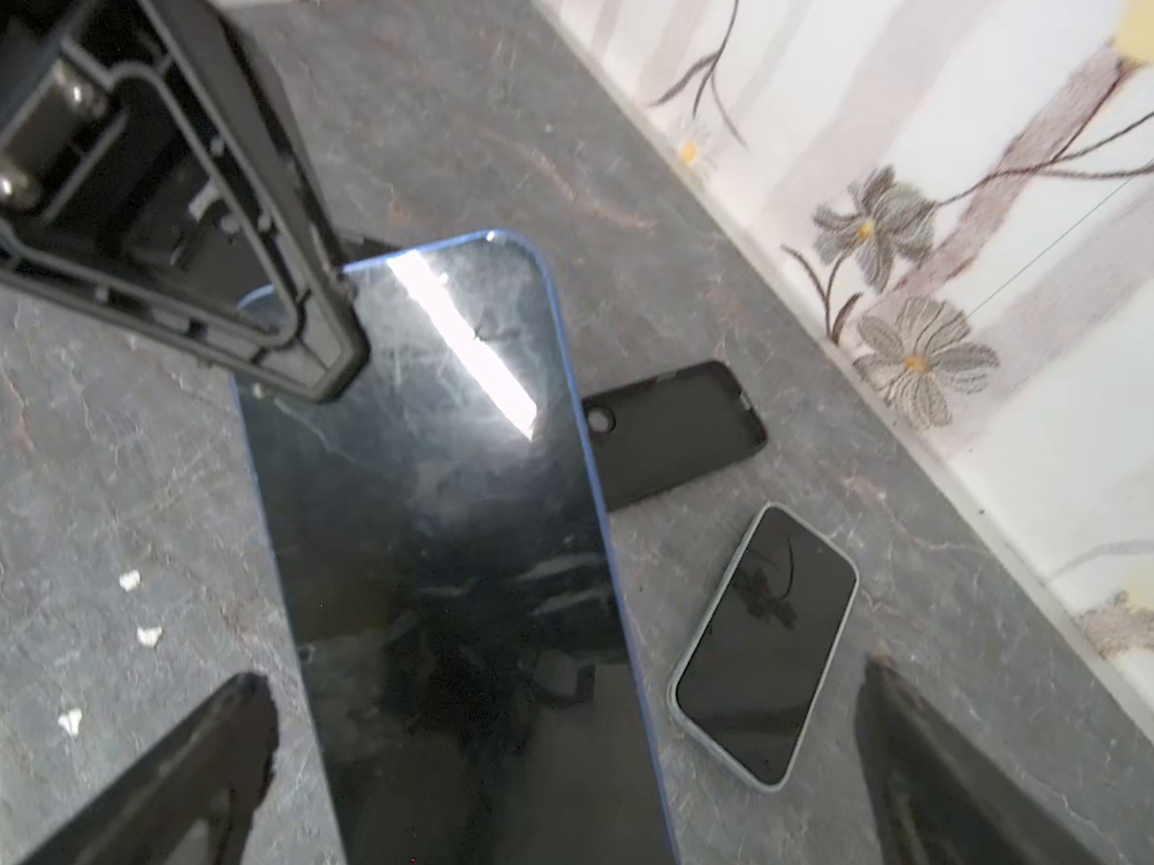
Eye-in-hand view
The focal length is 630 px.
Input: To help a person at the camera spot the blue phone at (445,512), should I tell them it's right or left of the small pale-cased phone at (767,646)?
Output: left
Input: If a scanner swept across the photo starting from its left edge, which would it reach first, the blue phone at (445,512) or the small pale-cased phone at (767,646)?
Output: the blue phone
Input: Does the small pale-cased phone at (767,646) fall short of being as far from the camera as the blue phone at (445,512)?
Output: no
